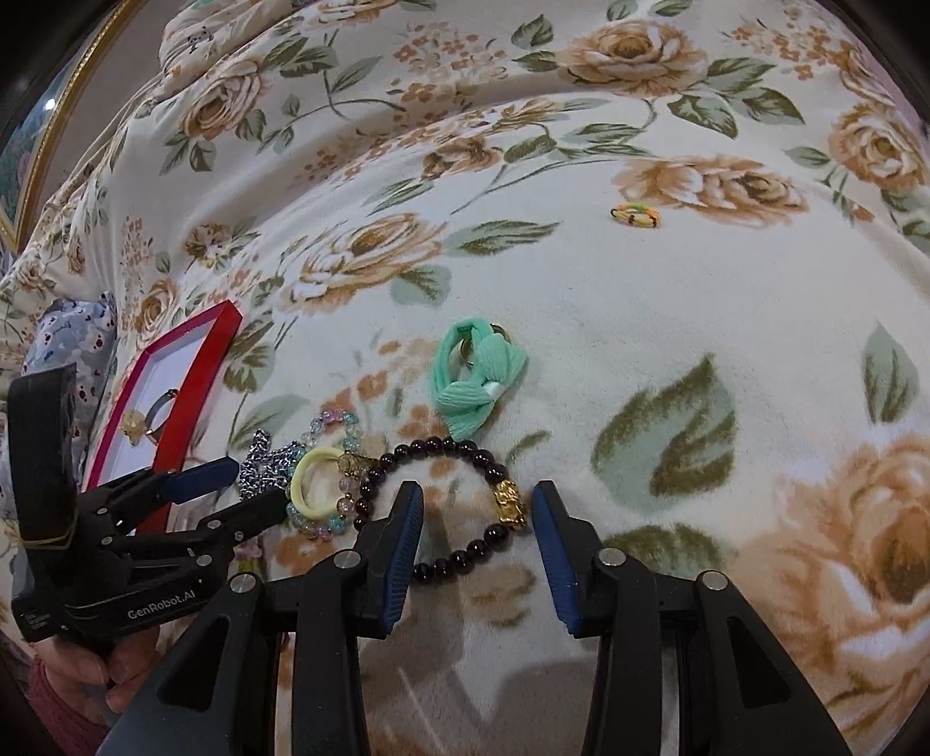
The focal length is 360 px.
At which pixel can you see the mint green scrunchie, and how far away, in inches? -> (474, 378), 6 in
